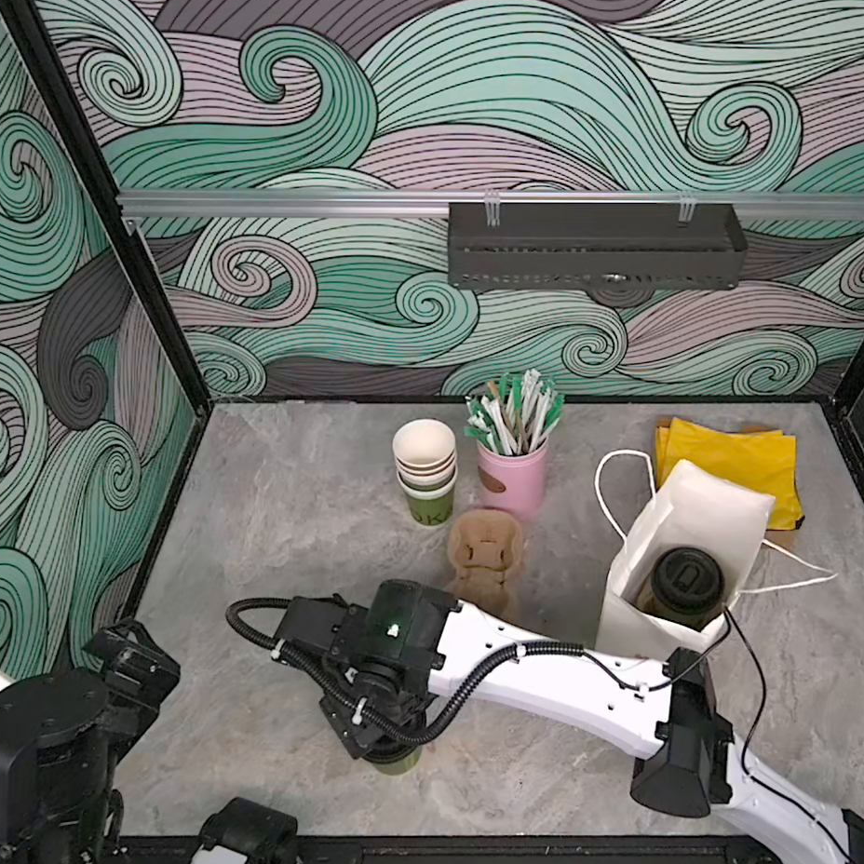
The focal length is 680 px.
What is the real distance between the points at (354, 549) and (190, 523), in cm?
26.6
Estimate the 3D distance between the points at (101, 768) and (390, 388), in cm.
92.0
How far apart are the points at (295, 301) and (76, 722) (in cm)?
87.3
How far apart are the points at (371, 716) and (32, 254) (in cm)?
72.1
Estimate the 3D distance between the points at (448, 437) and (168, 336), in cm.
54.0
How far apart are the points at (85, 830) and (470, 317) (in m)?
0.911
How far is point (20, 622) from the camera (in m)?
0.811
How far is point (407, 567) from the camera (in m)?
1.015
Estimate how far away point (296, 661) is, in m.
0.571
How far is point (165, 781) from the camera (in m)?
0.823
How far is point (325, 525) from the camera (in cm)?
106.4
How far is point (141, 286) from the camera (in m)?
1.059
